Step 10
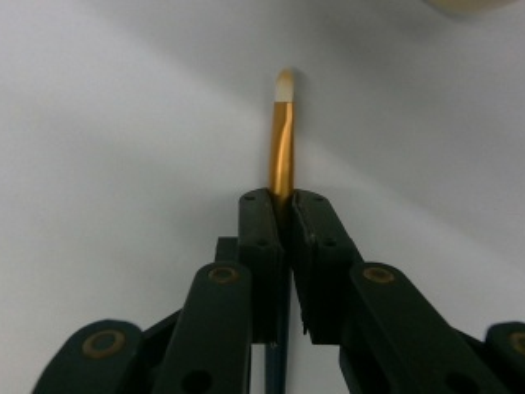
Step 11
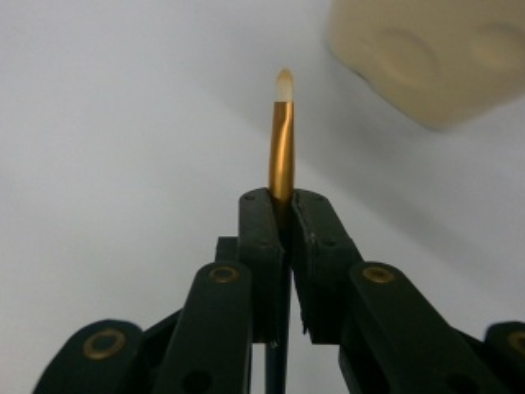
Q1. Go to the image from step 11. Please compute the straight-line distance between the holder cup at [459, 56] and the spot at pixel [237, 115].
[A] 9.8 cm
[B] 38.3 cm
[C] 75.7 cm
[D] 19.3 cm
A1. [A]

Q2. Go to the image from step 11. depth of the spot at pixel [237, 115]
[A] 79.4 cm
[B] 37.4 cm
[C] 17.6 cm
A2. [C]

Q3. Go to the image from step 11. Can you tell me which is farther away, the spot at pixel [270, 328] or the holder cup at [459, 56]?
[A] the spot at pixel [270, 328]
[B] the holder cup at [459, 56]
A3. [B]

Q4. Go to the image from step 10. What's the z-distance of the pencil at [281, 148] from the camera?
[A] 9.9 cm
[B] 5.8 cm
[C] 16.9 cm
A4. [A]

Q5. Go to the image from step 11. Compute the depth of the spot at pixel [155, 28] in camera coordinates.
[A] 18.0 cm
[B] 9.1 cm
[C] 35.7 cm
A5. [A]

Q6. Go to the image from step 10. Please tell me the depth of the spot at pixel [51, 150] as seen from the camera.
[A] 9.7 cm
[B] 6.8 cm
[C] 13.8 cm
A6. [A]

